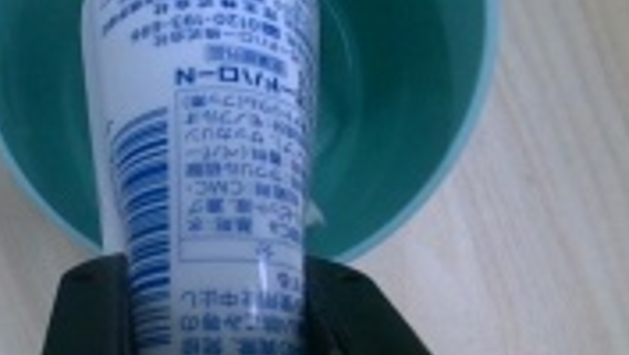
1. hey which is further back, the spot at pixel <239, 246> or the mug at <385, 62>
mug at <385, 62>
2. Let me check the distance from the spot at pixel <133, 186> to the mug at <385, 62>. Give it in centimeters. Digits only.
9.9
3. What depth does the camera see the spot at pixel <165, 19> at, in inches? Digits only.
4.0
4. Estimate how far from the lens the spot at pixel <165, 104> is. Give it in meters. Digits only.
0.097
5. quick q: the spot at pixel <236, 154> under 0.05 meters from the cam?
no
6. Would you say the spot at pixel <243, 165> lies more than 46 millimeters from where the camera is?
yes
